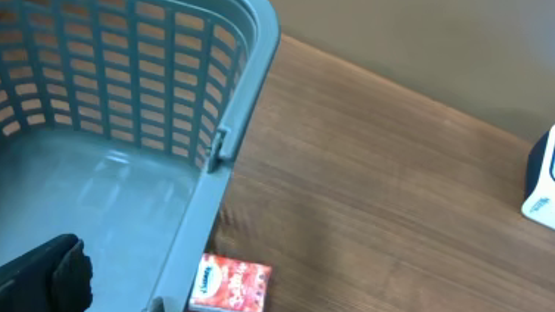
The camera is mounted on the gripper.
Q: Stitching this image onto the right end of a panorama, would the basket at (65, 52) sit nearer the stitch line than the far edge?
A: yes
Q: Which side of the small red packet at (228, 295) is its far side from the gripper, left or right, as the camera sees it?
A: left
